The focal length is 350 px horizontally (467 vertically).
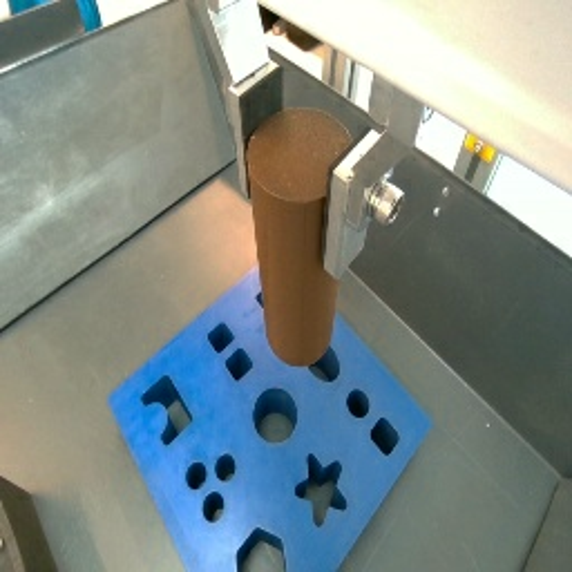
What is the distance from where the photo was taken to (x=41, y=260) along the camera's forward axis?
46.0 cm

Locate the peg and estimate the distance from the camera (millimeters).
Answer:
(291, 258), 135 millimeters

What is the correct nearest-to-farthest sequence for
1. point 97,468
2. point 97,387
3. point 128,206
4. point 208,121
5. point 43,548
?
point 43,548, point 97,468, point 97,387, point 128,206, point 208,121

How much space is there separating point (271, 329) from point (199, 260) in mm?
345

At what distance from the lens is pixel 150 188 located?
0.533 meters

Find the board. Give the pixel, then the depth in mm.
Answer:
(269, 465), 320 mm

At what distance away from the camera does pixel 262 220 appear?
132 mm

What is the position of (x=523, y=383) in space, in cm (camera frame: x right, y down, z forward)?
(25.9, 7.7, 36.5)

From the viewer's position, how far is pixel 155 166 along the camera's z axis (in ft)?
1.758

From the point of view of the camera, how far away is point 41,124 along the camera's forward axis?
1.497ft

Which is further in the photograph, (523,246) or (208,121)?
(208,121)

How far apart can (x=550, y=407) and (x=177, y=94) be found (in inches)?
22.74

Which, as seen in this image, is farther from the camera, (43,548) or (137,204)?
(137,204)

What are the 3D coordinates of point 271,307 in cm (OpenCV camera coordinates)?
(-0.4, 0.8, 16.4)

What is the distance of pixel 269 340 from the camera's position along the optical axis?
0.630ft

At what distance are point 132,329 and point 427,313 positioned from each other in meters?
0.371

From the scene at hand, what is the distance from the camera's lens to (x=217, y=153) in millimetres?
587

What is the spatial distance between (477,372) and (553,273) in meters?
0.122

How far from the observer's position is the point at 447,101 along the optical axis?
0.070 meters
